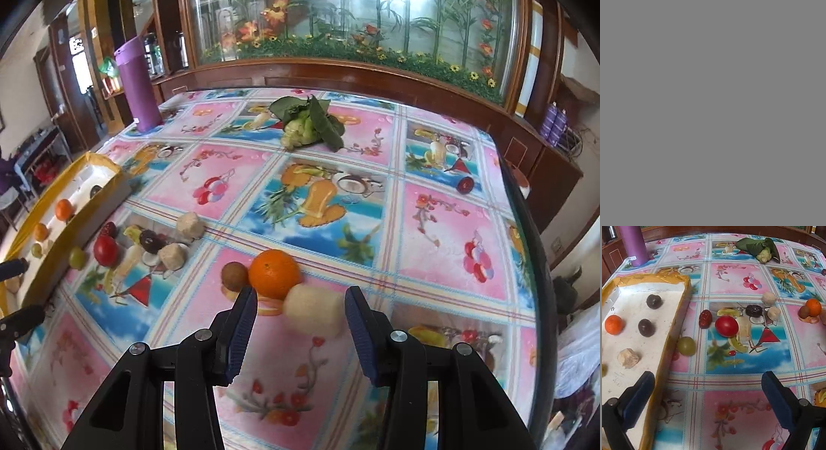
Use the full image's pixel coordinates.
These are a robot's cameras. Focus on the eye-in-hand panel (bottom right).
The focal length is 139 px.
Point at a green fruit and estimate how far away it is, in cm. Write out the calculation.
Location: (686, 346)
Edge pixels: (676, 346), (696, 346)
Apparent size = 696 - 676 = 20 px
Actual size ≈ 2.6 cm
Distance from the camera = focal length · actual size / apparent size = 139 · 2.6 / 20 = 18.1 cm
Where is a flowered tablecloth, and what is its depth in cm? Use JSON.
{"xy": [732, 415], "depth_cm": 13.9}
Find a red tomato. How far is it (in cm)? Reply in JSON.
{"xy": [726, 326], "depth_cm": 18.2}
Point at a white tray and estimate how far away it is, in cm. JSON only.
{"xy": [673, 277], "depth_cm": 23.2}
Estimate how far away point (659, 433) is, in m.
0.127
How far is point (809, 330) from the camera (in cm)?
19.6
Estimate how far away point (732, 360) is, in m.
0.179
